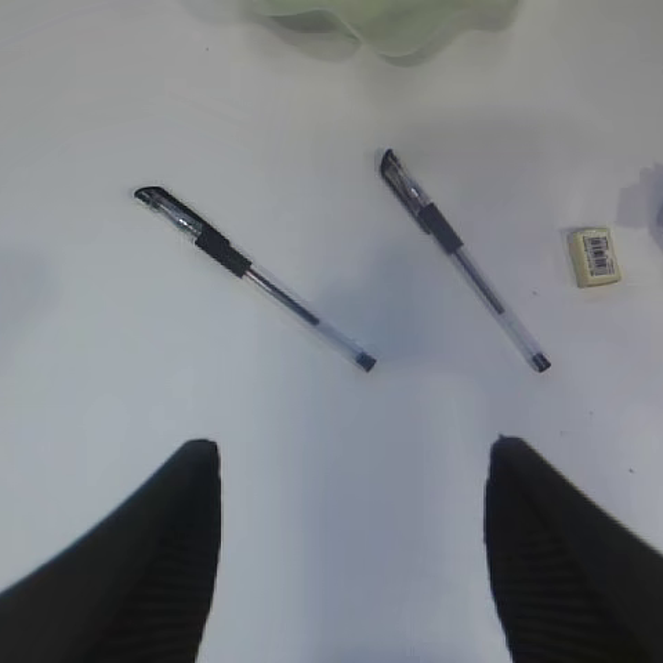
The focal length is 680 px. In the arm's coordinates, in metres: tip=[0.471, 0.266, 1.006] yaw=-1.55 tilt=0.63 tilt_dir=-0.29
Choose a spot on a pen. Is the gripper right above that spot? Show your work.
Pen: at (421, 207)
Going straight down, the gripper lands at: (246, 472)
Gap right in the picture ~ 0.090 m
Gap up in the picture ~ 0.144 m
Picture right, in the arm's axes = (cos(yaw), sin(yaw)) = (cos(-1.55), sin(-1.55)) = (0.021, -1.000)
Picture up, in the arm's axes = (-sin(yaw), cos(yaw)) = (1.000, 0.021)
Move = gap right * picture right + gap up * picture up = 0.090 * (0.021, -1.000) + 0.144 * (1.000, 0.021) = (0.146, -0.087) m
New position = tip + move = (0.471, 0.266) + (0.146, -0.087) = (0.617, 0.179) m
Length of the move = sqrt(0.146**2 + (-0.087)**2) = 0.170 m
Lined up (within 0.02 m)? 0.170 >= 0.02, so no
